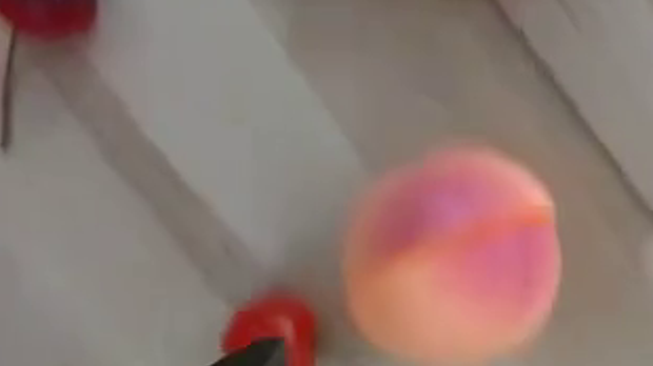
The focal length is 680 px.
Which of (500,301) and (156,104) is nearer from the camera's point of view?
(500,301)

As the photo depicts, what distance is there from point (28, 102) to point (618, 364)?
0.179 meters

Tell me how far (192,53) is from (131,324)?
7.7 cm

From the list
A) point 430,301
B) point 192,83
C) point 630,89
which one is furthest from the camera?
point 192,83

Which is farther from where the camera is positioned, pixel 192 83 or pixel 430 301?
pixel 192 83

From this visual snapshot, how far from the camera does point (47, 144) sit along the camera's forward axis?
0.207 metres

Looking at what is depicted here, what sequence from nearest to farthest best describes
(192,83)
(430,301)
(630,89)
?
(430,301)
(630,89)
(192,83)

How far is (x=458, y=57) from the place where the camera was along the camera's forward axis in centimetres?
18.7

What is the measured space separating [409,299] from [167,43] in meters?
0.103

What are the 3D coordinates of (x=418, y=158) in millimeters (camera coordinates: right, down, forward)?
(25, -7, 189)

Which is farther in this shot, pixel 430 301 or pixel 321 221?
pixel 321 221

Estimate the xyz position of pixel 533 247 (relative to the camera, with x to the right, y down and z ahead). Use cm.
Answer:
(4.5, 1.4, 14.6)

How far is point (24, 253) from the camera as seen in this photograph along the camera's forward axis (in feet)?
0.685

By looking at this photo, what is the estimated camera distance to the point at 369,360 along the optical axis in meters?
0.191

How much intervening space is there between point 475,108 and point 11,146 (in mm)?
128

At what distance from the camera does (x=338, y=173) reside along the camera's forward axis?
7.58 inches

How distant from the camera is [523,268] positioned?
0.474 ft

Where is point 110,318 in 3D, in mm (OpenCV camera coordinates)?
(-60, 39, 204)

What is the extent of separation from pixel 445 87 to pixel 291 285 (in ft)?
0.227

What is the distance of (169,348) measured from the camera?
201 mm

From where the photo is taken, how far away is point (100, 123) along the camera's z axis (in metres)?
0.205

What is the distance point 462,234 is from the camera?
0.462 feet

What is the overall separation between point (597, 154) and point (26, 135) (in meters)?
0.157
